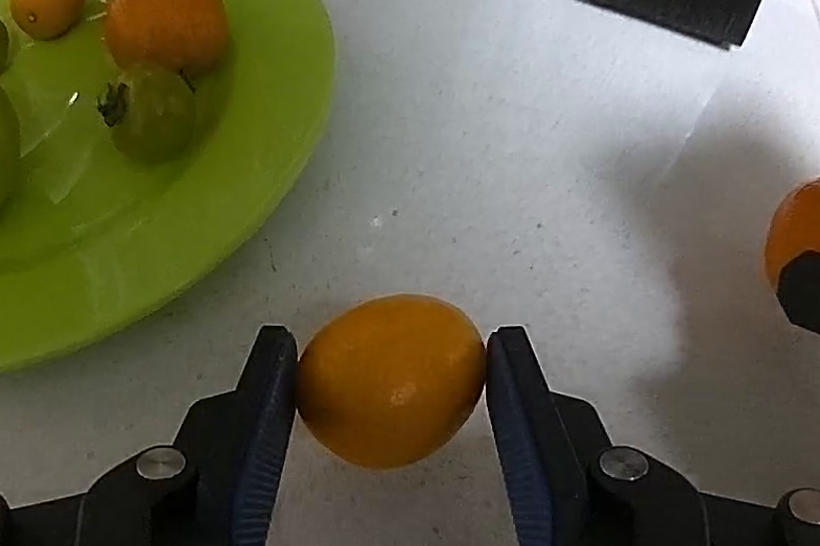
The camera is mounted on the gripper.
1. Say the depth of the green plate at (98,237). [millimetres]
164 mm
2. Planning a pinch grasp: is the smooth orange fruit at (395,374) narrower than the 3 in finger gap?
yes
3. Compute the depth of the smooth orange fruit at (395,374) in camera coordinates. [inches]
4.3 in
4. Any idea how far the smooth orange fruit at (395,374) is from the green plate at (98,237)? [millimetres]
99 mm
